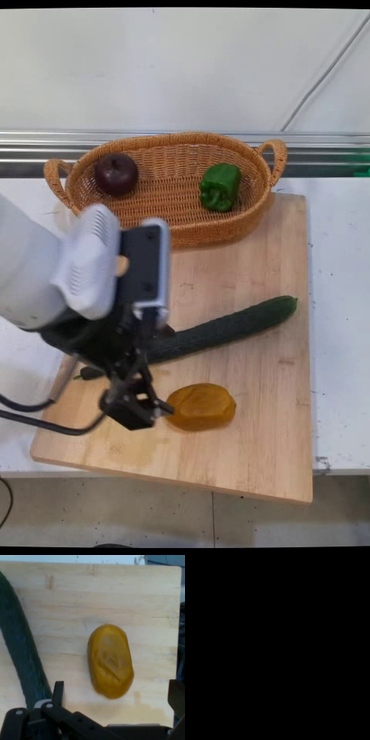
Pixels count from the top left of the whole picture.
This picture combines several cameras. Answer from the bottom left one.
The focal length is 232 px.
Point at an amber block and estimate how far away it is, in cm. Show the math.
Position in the image: (110, 660)
Opposite edges: (103, 624), (116, 698)
Apparent span = √((116 − 103)² + (698 − 624)²) = 75 px
Real span ≈ 9.1 cm
Depth = focal length × real span / apparent span = 232 × 9.1 / 75 = 28.1 cm
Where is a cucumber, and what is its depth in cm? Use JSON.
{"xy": [15, 637], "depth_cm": 32.2}
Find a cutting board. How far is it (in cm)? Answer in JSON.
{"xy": [64, 605], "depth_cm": 36.0}
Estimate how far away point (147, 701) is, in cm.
31.3
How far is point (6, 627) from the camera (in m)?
0.328
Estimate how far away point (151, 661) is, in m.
0.322
